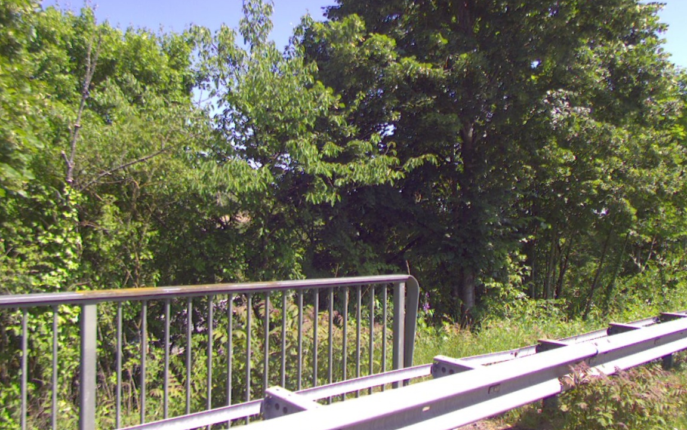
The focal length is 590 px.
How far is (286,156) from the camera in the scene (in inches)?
321

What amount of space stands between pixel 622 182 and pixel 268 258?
1022 centimetres

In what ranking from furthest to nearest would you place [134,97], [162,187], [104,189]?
[134,97] → [104,189] → [162,187]

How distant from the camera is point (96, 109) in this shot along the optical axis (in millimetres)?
10561

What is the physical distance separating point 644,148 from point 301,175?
10.3m

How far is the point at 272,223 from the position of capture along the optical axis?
942 centimetres

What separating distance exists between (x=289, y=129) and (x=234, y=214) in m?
2.49

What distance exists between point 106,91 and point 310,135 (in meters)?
3.08

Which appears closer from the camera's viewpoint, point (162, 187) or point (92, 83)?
point (92, 83)

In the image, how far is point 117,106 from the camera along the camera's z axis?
27.8ft

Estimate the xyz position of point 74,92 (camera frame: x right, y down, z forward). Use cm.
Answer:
(-509, -223, 1094)

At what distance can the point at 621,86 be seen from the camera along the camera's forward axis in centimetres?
1059

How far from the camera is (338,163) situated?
7.70 metres

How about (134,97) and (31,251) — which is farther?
(134,97)

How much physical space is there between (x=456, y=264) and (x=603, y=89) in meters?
3.61

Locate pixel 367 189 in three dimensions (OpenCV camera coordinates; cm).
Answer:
(38, -40, 967)

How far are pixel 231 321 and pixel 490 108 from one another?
212 inches

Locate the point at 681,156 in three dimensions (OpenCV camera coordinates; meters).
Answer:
(7.75, -1.28, 14.27)

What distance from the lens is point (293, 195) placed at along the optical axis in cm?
993

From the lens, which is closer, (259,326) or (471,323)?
(259,326)

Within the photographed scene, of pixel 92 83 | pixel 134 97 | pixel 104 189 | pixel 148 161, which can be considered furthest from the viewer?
pixel 134 97

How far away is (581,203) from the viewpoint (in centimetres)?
1467

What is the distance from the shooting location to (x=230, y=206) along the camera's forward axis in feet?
29.3
